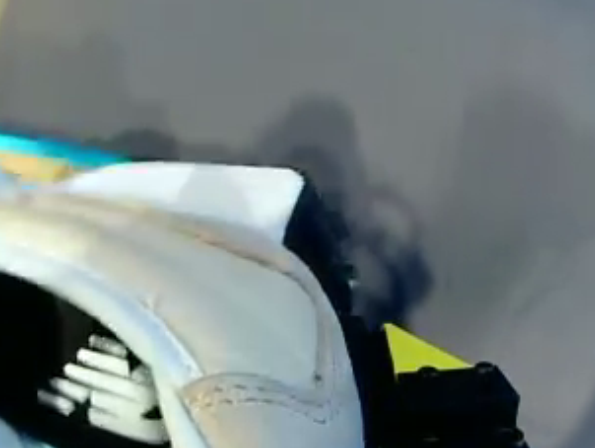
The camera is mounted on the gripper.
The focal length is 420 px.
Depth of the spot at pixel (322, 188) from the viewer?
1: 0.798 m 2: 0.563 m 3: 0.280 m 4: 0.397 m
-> 4
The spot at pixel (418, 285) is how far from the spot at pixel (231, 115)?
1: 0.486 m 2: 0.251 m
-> 2
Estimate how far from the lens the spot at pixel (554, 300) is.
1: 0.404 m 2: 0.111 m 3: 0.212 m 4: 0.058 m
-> 1
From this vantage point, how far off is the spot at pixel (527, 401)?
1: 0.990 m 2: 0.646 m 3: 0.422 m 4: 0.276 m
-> 3
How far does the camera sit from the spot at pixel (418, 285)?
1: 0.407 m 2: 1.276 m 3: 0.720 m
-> 1
